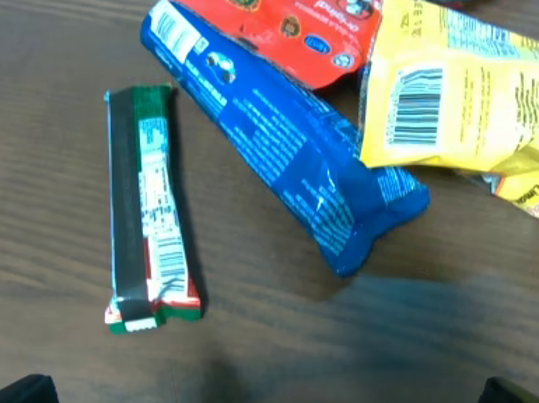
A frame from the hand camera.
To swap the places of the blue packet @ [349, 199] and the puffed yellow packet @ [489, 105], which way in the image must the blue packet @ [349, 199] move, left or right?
Right.

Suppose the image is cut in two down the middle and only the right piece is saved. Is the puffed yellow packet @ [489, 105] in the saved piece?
Yes.

